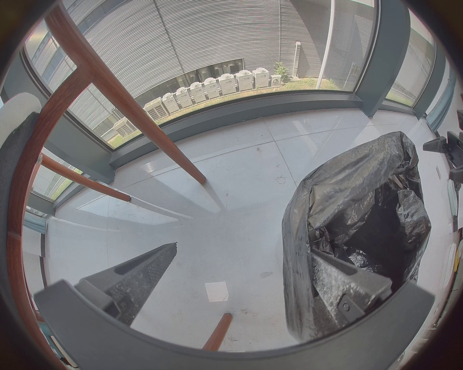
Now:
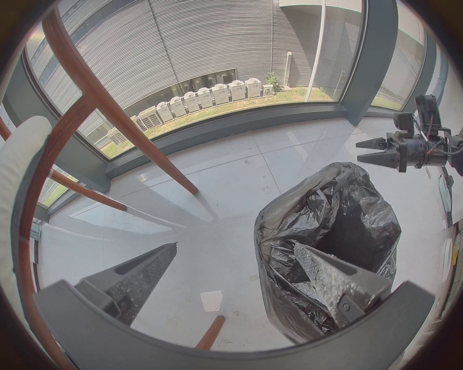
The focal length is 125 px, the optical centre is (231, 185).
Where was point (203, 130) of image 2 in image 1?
[211, 116]
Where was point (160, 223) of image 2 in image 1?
[165, 214]
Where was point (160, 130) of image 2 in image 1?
[166, 119]
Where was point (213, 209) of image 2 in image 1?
[221, 199]
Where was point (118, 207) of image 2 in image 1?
[122, 198]
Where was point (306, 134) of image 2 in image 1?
[320, 123]
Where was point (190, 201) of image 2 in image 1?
[197, 191]
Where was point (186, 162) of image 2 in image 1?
[193, 150]
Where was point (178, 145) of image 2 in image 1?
[184, 133]
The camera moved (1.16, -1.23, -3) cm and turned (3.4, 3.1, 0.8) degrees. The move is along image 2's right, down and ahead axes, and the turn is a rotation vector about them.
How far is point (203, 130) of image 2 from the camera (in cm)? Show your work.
Match in image 1: (211, 116)
Lens distortion: too large to triangulate
Depth by eye ≈ 50.0 cm
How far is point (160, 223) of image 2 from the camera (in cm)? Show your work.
Match in image 1: (165, 214)
Lens distortion: too large to triangulate
Depth by eye ≈ 39.9 cm
